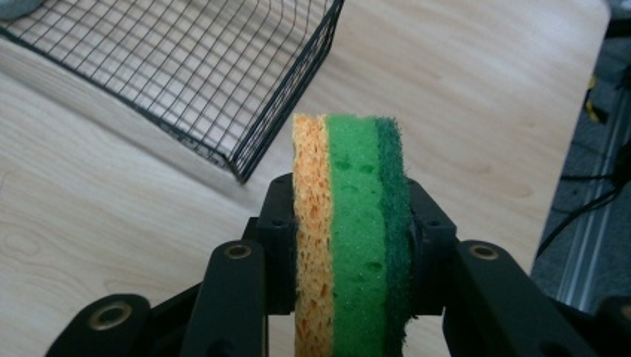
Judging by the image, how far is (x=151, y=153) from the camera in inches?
9.99

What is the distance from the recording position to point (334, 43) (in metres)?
0.292

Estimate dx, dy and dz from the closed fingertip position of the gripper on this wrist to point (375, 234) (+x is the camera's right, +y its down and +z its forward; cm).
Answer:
(0.5, 0.6, -3.7)

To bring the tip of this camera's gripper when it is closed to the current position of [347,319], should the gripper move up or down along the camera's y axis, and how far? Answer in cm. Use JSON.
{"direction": "down", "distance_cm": 2.5}

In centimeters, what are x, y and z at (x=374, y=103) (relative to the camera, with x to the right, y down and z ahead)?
(5.2, -6.6, 28.4)

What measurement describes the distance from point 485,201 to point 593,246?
100.4cm

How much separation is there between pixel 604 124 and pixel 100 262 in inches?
52.85

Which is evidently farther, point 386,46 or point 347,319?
point 386,46

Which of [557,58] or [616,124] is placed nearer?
[557,58]

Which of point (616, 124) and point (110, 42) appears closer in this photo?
point (110, 42)

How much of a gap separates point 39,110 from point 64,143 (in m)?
0.034

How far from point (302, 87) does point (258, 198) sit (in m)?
0.103

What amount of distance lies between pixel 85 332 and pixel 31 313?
0.243m

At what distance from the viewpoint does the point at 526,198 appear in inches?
11.05

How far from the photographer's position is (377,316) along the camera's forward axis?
7.2 centimetres

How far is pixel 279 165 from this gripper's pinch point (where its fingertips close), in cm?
15.6

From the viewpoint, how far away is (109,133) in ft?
0.832

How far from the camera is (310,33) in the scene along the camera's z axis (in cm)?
29.0

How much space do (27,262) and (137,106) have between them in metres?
0.140

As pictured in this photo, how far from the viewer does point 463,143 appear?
0.285 m

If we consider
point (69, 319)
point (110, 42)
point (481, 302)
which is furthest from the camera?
point (110, 42)

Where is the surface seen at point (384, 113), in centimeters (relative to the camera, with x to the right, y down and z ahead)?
(6.1, -5.6, 28.3)

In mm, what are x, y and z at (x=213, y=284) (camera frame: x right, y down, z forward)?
(-19, 20, 61)

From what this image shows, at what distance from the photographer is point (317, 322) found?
0.073 metres

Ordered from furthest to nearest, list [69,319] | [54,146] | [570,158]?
[570,158]
[54,146]
[69,319]

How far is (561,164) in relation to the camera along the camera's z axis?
29.2 cm

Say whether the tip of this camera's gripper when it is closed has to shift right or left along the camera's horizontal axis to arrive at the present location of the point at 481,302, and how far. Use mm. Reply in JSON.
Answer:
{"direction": "right", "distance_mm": 21}
